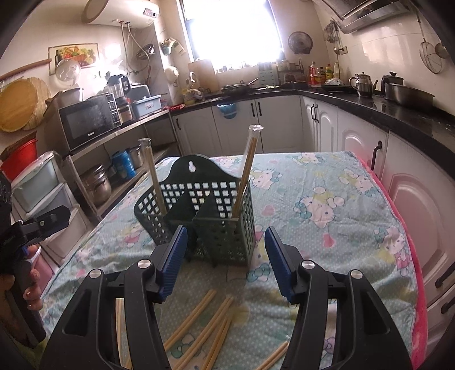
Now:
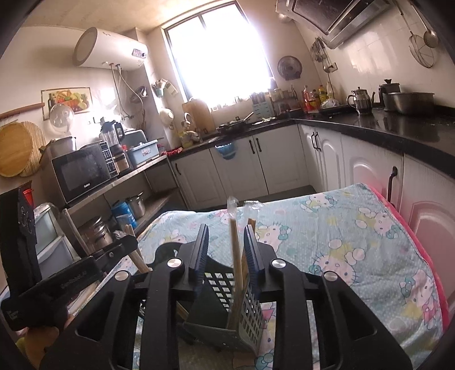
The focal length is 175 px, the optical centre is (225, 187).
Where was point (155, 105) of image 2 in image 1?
[161, 62]
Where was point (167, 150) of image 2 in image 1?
[169, 105]
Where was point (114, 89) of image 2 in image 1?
[121, 45]
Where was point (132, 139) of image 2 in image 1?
[136, 93]
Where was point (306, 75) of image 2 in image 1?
[315, 52]
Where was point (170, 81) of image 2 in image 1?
[178, 41]
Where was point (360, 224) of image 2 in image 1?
[343, 180]
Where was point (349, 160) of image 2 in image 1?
[342, 132]
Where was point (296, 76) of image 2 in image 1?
[305, 51]
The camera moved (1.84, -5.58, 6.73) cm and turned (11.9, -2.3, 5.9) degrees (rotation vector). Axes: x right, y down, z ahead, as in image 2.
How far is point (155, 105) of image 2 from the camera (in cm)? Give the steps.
In image 1: (161, 62)
Lens distortion: too large to triangulate
Estimated depth ≈ 175.4 cm
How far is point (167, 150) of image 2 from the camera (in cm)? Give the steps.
In image 1: (169, 105)
Lens distortion: too large to triangulate
Estimated depth ≈ 190.1 cm
